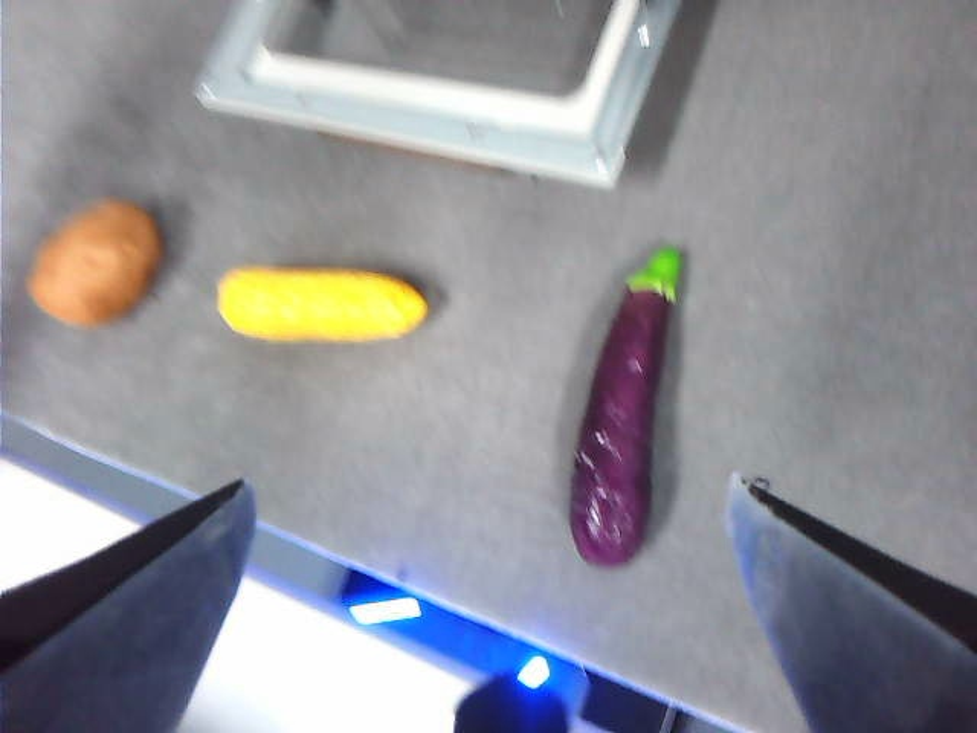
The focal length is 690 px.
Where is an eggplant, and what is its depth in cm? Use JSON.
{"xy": [612, 466], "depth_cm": 33.3}
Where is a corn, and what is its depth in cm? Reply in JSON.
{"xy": [272, 304], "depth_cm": 40.7}
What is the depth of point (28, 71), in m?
0.569
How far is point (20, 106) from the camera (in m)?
0.563
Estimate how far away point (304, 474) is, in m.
0.428
